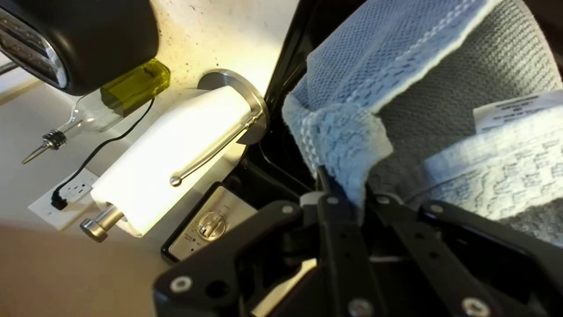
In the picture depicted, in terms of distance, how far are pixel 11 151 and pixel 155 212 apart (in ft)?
1.386

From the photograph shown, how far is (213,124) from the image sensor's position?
21.75 inches

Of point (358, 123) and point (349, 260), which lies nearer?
point (349, 260)

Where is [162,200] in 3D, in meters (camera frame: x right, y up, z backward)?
(-0.180, -0.061, -0.481)

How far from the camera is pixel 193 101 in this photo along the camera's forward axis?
58.2 cm

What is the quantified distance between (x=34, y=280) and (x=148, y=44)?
1.535 feet

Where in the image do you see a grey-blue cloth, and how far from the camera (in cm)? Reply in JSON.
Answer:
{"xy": [342, 136], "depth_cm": 14.5}

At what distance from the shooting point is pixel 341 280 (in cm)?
7.9

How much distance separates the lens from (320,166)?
0.156 metres

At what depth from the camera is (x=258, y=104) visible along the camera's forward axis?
0.593 m

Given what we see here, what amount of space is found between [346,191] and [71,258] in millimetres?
633

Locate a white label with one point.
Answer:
(514, 112)

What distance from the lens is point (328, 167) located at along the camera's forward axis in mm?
150

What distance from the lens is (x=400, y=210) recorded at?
0.406 ft

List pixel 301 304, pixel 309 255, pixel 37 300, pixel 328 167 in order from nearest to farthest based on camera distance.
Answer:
1. pixel 301 304
2. pixel 309 255
3. pixel 328 167
4. pixel 37 300

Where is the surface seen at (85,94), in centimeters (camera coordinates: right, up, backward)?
(-35.7, 11.6, -58.4)

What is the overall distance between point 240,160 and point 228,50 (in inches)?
10.22

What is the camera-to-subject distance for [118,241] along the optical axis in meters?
0.622

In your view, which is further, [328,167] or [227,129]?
[227,129]
